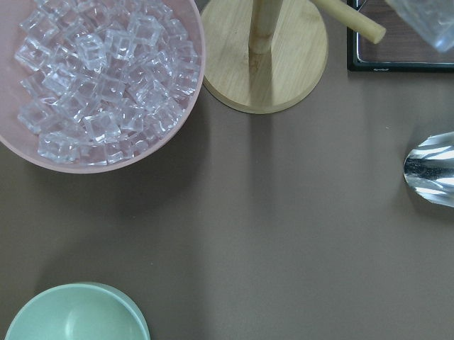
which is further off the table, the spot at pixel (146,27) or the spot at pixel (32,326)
spot at pixel (146,27)
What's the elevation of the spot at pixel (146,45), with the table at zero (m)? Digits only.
0.057
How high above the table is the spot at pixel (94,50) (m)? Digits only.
0.054
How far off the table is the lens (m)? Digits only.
0.364
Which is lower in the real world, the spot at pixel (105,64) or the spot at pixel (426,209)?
spot at pixel (426,209)
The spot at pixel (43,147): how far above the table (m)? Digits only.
0.081
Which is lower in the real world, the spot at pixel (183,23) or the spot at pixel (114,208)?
spot at pixel (114,208)
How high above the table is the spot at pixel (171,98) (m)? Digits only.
0.075
